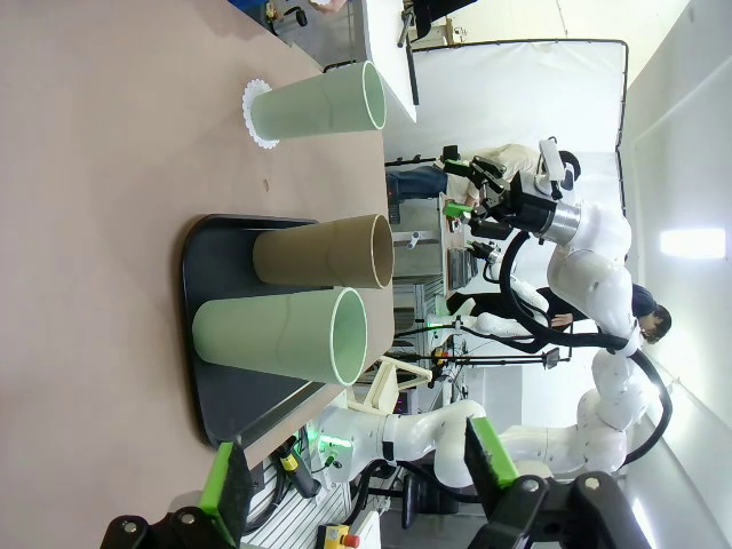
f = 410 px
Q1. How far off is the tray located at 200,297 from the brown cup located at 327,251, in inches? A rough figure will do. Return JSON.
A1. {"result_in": 5}

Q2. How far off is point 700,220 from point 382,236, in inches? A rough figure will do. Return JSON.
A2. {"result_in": 124}

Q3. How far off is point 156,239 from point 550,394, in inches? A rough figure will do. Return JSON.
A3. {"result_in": 124}

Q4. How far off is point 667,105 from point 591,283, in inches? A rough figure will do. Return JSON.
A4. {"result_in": 133}

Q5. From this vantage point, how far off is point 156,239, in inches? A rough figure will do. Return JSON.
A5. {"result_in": 13}

